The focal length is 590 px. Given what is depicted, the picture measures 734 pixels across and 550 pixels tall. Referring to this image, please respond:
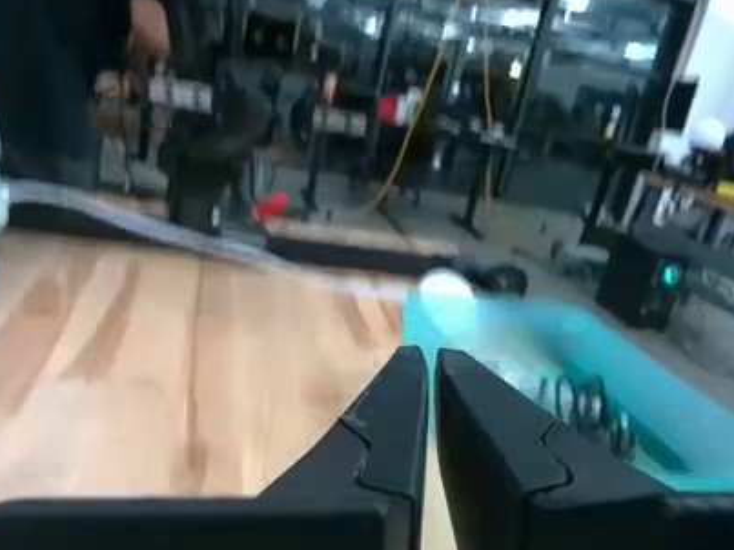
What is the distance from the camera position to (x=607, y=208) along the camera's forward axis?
178.91 inches

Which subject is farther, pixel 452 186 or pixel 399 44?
pixel 452 186

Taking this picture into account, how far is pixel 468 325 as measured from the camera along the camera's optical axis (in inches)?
21.68

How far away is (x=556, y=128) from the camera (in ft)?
15.724

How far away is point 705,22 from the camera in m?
4.152

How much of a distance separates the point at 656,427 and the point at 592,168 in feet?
15.861

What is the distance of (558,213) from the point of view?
511.6 centimetres

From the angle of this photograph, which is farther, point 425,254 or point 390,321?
point 425,254

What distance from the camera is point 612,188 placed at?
4.499 meters

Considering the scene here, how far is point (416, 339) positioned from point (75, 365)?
0.838 ft

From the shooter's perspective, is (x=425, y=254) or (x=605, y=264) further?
(x=605, y=264)

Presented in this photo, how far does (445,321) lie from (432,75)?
4.299 meters

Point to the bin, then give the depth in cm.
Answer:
(662, 430), 44.1 cm

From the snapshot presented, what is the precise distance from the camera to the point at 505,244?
456.0 cm

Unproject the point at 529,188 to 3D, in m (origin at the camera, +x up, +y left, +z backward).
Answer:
(0.721, -1.351, -4.904)

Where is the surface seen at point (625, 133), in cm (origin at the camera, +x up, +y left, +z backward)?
(99.7, -182.6, -412.1)

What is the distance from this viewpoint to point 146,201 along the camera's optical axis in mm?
743

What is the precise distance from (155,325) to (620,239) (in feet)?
11.836
